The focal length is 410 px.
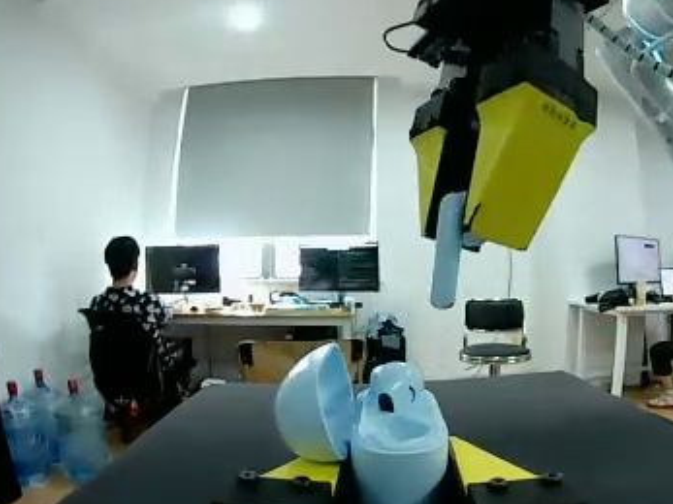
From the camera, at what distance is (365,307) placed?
108.88 inches

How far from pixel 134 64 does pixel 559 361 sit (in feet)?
12.270

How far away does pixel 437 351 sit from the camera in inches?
106.11

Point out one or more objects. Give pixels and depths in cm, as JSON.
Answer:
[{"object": "pale blue earbud case", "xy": [388, 464], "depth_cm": 8.6}]

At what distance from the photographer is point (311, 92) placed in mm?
2966

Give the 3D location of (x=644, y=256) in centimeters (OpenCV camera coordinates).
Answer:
(218.5, -1.1, 232.0)

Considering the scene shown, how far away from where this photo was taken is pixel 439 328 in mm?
2718

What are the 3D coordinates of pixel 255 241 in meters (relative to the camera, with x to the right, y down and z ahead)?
(-0.578, -0.080, 2.859)

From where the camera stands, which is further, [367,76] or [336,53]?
[367,76]

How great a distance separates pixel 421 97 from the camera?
2.934m

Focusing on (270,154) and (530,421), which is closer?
(530,421)

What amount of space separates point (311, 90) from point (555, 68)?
3.132m

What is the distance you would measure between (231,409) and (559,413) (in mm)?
464

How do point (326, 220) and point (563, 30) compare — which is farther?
point (326, 220)

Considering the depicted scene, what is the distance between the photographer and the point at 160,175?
116.28 inches

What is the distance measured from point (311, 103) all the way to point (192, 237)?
4.304ft

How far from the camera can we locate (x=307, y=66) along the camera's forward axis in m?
2.802

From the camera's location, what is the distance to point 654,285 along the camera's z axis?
7.414ft
